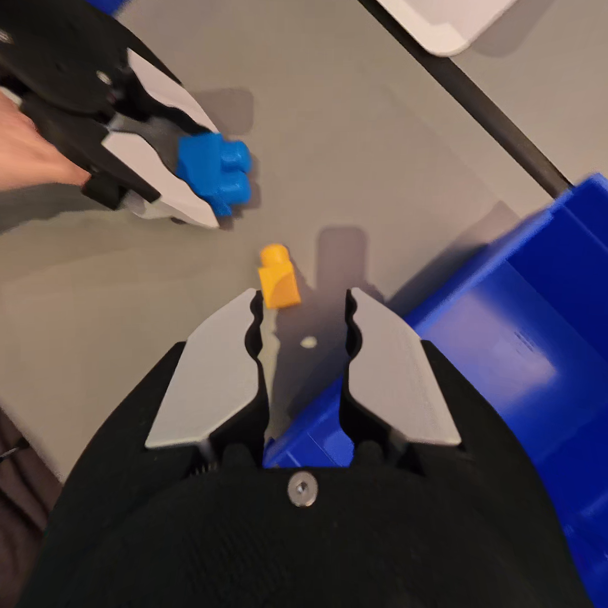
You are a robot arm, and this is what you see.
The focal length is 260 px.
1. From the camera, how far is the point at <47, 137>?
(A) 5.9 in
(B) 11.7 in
(A)
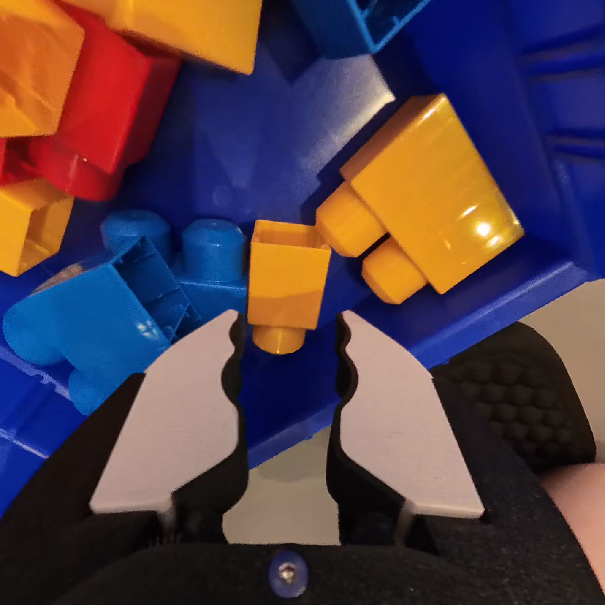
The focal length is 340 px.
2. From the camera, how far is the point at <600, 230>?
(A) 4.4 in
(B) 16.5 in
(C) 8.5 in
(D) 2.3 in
(A)
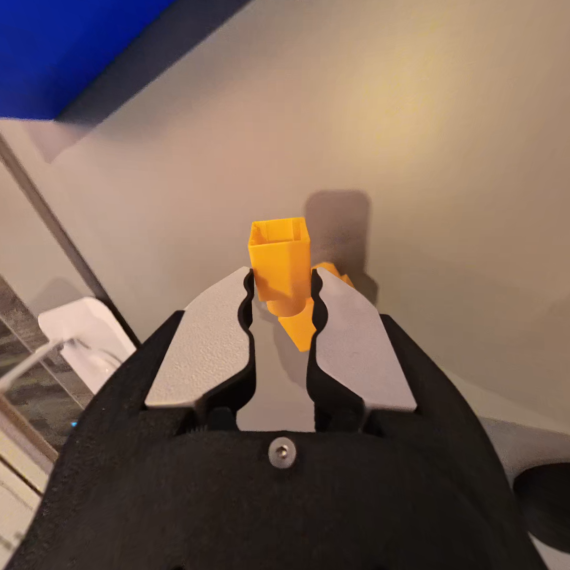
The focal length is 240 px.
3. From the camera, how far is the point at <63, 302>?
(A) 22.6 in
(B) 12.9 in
(B)
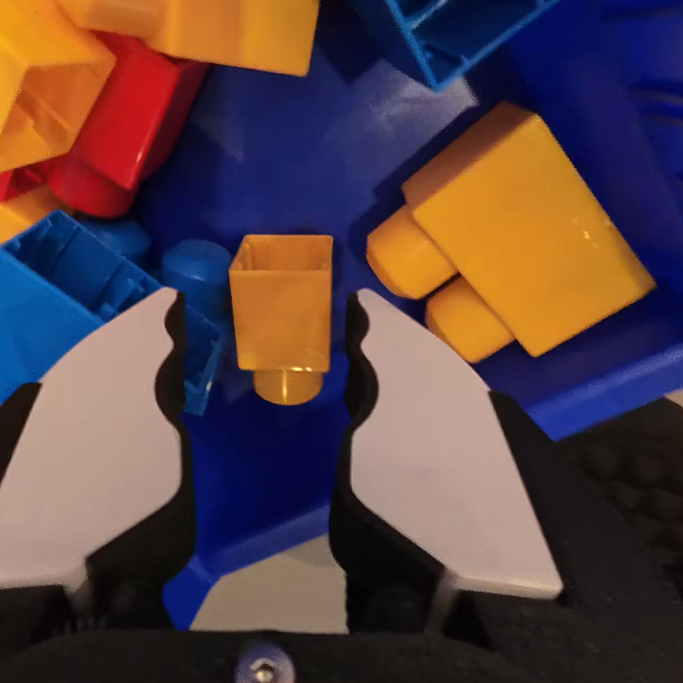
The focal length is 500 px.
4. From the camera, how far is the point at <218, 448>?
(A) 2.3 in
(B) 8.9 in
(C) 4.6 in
(B)
